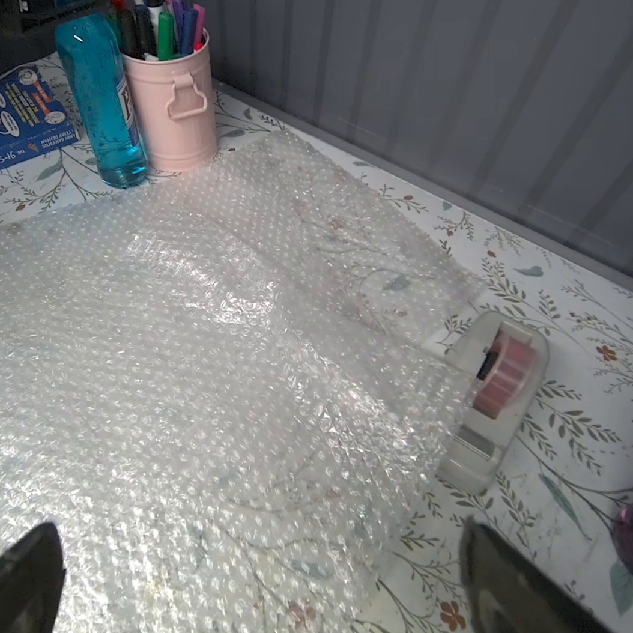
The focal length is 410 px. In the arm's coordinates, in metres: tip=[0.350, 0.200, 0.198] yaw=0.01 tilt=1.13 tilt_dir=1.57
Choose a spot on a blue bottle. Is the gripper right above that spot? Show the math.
Blue bottle: at (86, 40)
Going straight down, the gripper lands at: (257, 615)
Offset right in the image ≈ -0.155 m
Offset up in the image ≈ 0.362 m
Image right, in the arm's axes = (cos(yaw), sin(yaw)) = (cos(0.01), sin(0.01)) = (1.000, 0.010)
Image up, in the arm's axes = (-sin(yaw), cos(yaw)) = (-0.010, 1.000)
Move = offset right · image right + offset up · image up = -0.155 · (1.000, 0.010) + 0.362 · (-0.010, 1.000) = (-0.159, 0.360) m
Goal = tip + move = (0.350, 0.200) + (-0.159, 0.360) = (0.191, 0.560) m
Distance to move = √((-0.159)² + 0.360²) = 0.394 m
Lined up (within 0.02 m)? 0.394 ≥ 0.02, so no
